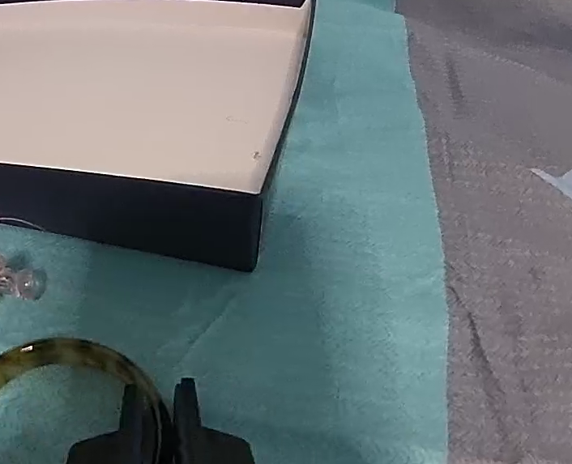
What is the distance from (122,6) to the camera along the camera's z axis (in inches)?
10.93

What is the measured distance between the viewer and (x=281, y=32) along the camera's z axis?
281 mm

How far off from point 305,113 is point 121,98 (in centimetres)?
8.6

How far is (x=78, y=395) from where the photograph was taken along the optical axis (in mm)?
121

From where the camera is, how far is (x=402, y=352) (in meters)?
0.142

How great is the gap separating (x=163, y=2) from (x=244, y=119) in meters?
0.123

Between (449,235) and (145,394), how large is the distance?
4.76 inches

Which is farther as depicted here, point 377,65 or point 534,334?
point 377,65

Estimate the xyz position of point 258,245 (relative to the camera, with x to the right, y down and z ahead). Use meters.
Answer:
(-0.008, 0.004, 0.151)

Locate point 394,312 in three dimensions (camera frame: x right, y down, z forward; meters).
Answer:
(0.035, 0.024, 0.152)

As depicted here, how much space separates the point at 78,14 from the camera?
0.915 feet

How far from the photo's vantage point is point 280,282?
0.156 metres

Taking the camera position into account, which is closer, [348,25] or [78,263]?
[78,263]

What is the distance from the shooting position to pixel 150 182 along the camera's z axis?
0.137 m

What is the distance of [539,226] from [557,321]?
45mm

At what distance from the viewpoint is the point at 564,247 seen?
0.181 meters

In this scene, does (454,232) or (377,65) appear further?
(377,65)
